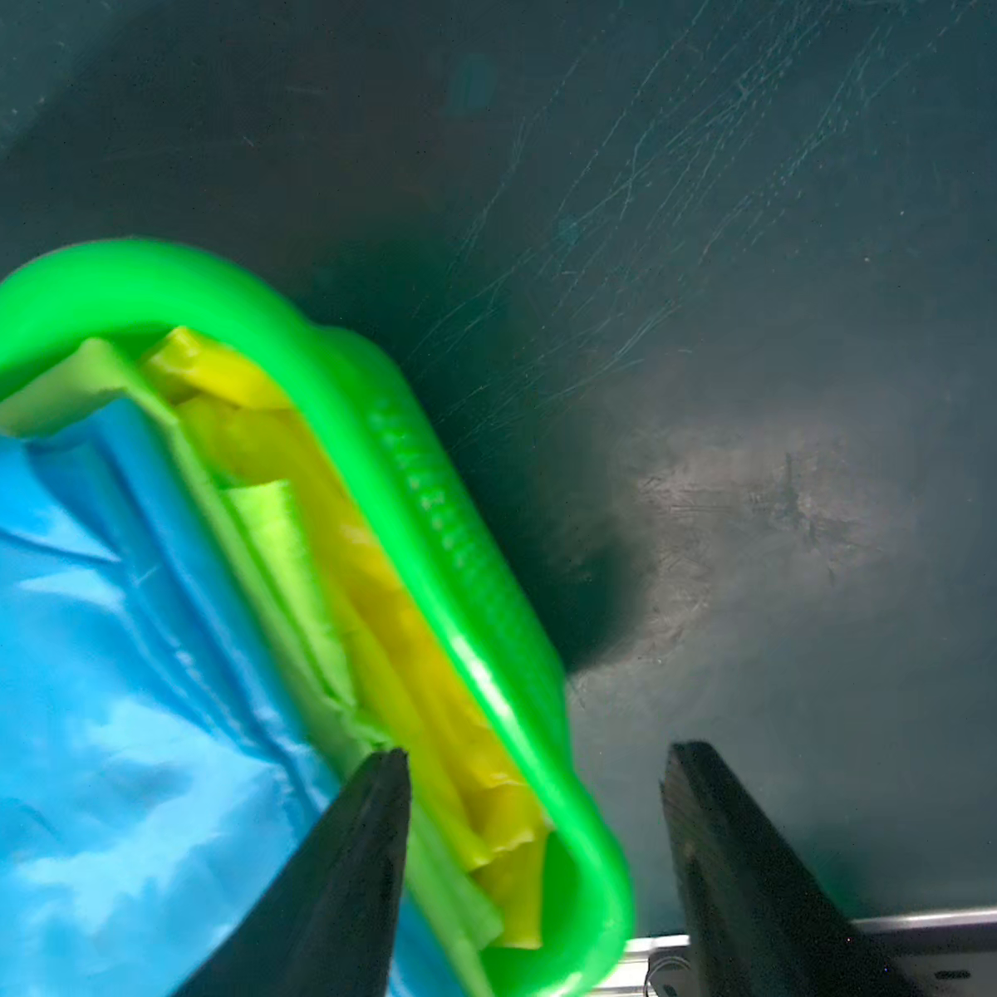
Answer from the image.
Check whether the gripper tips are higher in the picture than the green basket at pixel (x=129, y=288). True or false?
False.
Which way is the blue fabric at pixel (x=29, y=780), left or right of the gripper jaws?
Confirmed: left.
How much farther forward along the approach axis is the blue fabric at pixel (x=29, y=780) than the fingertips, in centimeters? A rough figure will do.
The blue fabric at pixel (x=29, y=780): 3 centimeters.
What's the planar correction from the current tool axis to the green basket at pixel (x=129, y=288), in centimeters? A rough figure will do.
Move 10 centimeters to the left and 7 centimeters up.
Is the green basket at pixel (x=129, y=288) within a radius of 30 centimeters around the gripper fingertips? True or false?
true
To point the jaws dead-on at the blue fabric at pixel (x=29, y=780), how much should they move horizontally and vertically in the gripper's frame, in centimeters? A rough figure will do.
The alignment correction needed for the blue fabric at pixel (x=29, y=780) in the tool frame is 13 centimeters to the left and 4 centimeters down.
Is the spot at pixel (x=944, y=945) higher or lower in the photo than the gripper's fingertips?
The spot at pixel (x=944, y=945) is lower in the photo.
